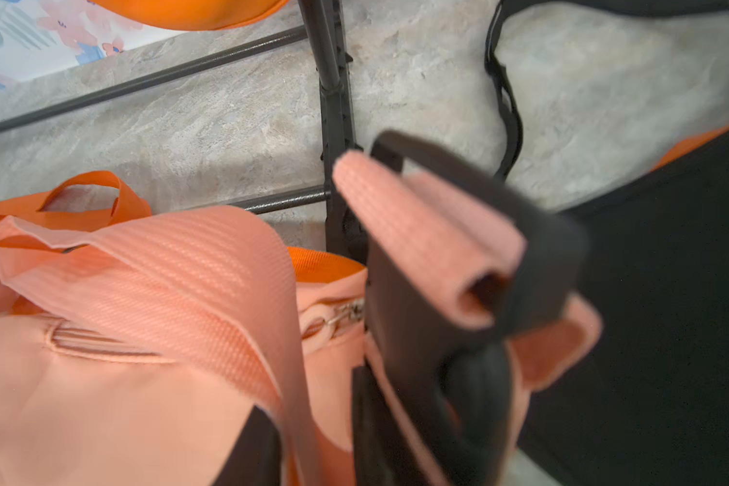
[request] How much more forward travel do the fingers need to be level with the black bag at <686, 286>?
1. 0.316 m
2. 0.154 m
3. 0.037 m
4. 0.075 m
[reply] 4.
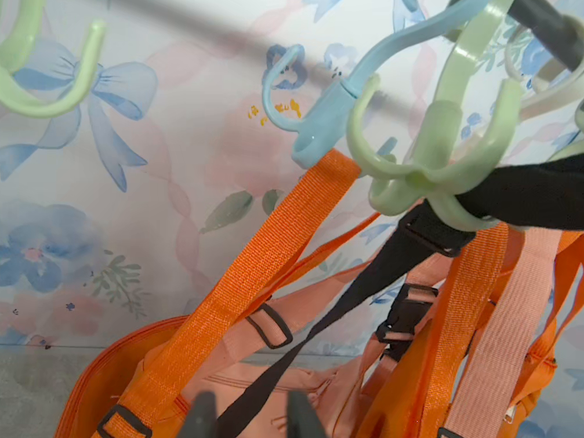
[request] How much more forward travel do the fingers need to be level with the orange straps at <246, 264>?
1. 0.203 m
2. 0.124 m
[reply] 2.
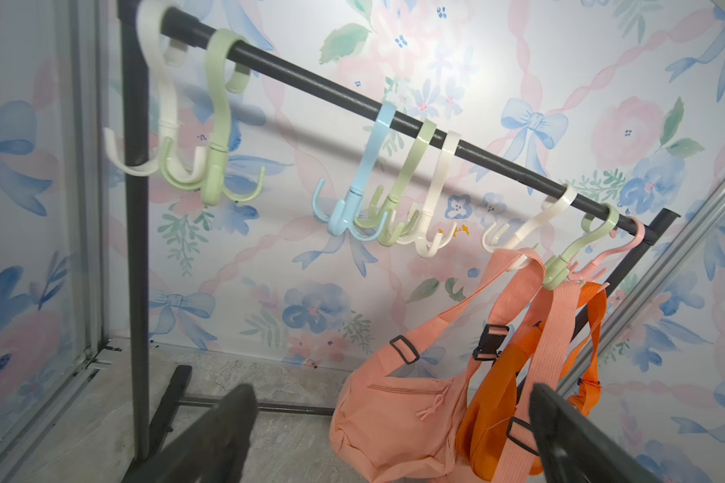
[request] How much more forward travel do the fingers need to be level with the green hook at <562, 265>?
1. 0.455 m
2. 0.761 m
3. 0.271 m
4. 1.275 m
[reply] 3.
